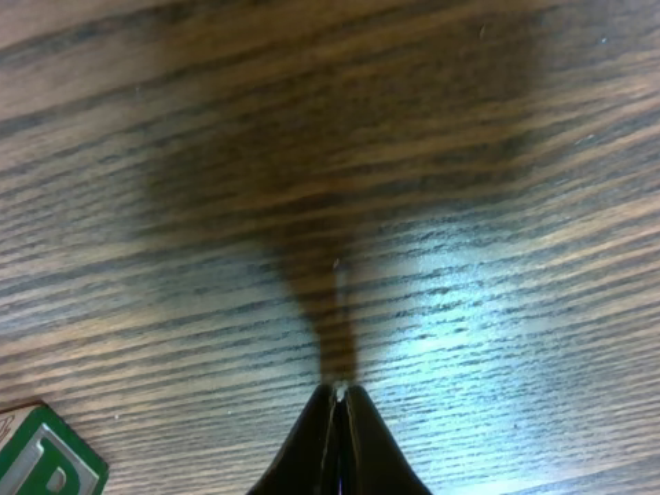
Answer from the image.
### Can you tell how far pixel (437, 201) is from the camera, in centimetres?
approximately 7.7 centimetres

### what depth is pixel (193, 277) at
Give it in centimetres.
approximately 8.7 centimetres

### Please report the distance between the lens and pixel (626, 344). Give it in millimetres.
approximately 90 millimetres

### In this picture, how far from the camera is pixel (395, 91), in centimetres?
approximately 6.8 centimetres

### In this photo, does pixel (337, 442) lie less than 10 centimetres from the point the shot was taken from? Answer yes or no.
yes

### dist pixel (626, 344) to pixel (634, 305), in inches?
approximately 0.4 inches

